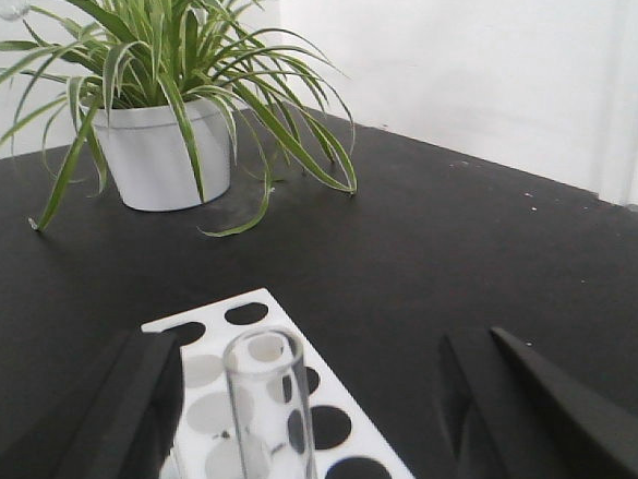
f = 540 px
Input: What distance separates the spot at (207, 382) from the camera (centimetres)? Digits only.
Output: 23.5
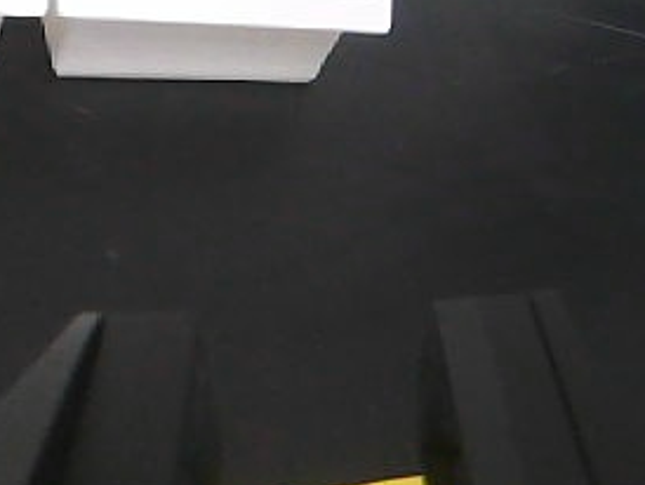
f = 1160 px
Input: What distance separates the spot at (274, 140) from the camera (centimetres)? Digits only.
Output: 53.0
